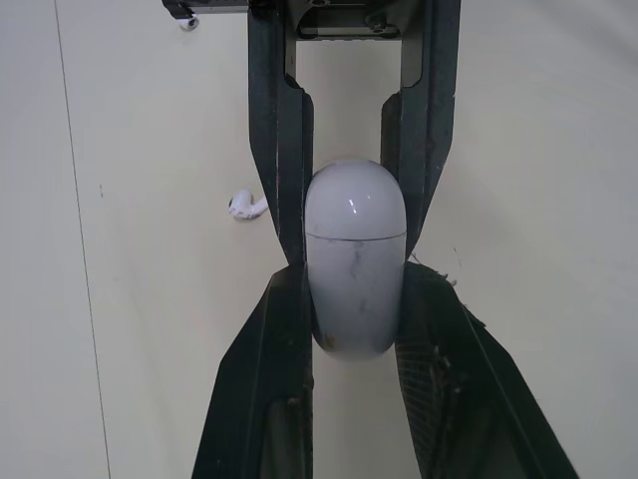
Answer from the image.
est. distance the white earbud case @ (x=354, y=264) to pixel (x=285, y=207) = 1.2 inches
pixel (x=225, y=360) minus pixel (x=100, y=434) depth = -6.4 inches
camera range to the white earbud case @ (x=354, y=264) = 3.0 inches
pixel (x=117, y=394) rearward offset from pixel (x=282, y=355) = 6.5 inches
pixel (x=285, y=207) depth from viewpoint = 3.9 inches
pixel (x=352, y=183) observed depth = 3.0 inches
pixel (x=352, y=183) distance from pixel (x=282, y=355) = 1.4 inches
